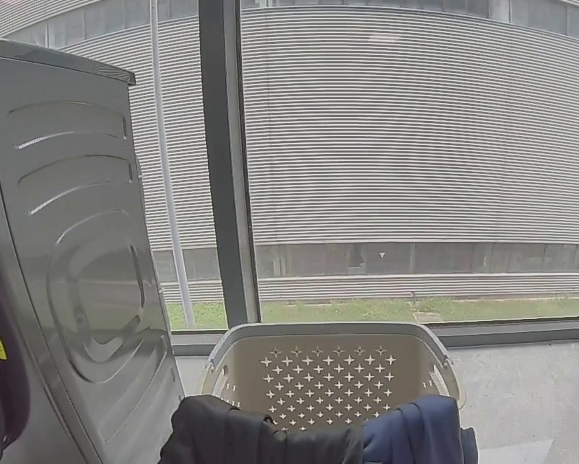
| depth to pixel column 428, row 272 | 1.148 meters. |
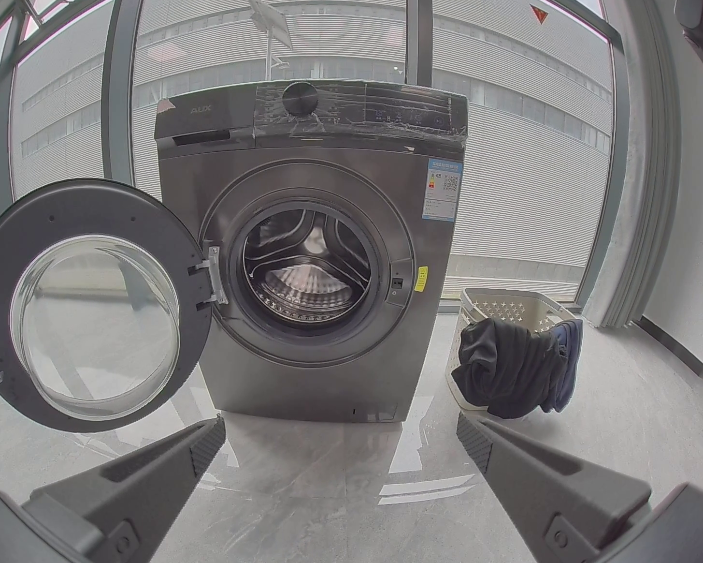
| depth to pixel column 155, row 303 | 0.329 meters. |
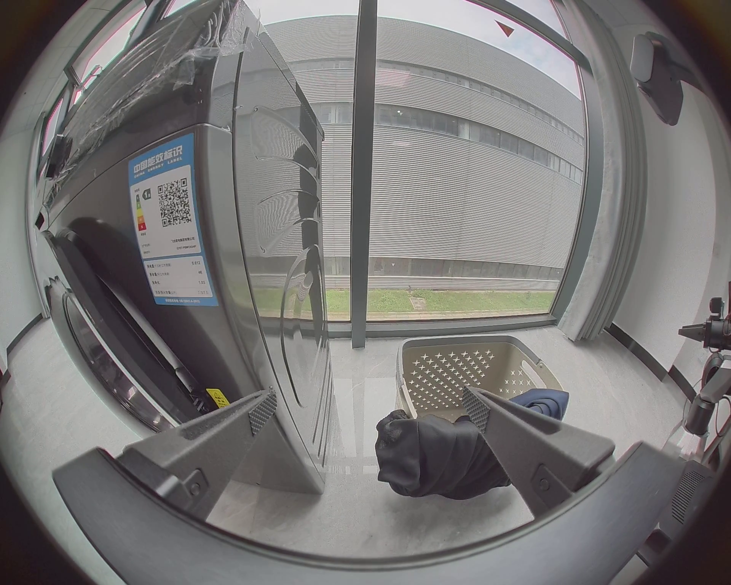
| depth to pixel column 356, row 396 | 0.698 meters. |
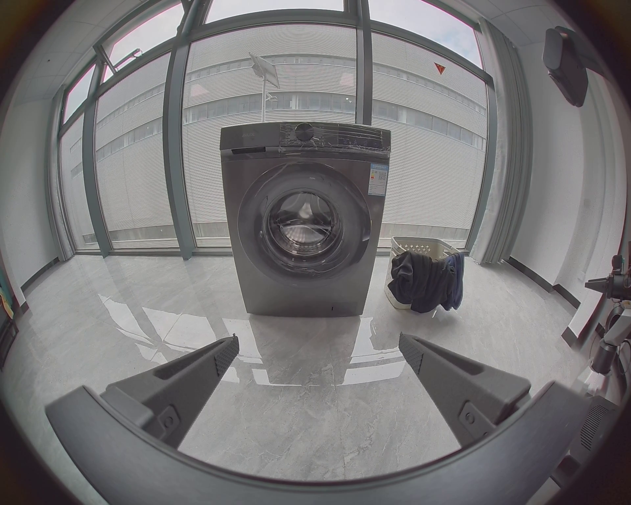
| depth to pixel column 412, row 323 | 0.775 meters. |
